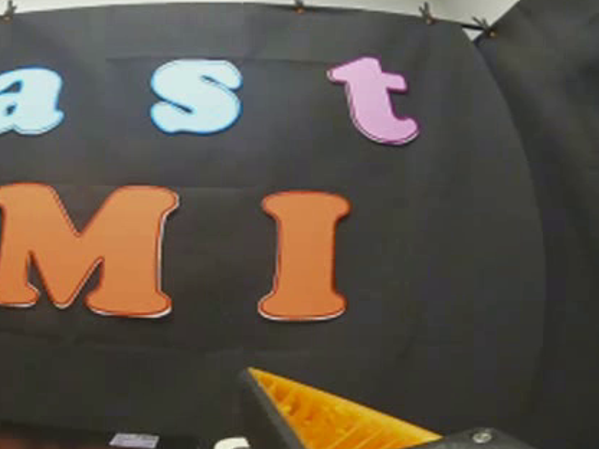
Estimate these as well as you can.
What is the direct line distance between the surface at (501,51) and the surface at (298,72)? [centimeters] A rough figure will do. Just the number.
58
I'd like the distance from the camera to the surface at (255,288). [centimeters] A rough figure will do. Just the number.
85
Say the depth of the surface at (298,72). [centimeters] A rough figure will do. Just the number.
96
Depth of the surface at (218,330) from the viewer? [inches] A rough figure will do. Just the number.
32
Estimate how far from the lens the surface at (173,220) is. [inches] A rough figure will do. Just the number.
33
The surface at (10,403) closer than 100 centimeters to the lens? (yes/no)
yes
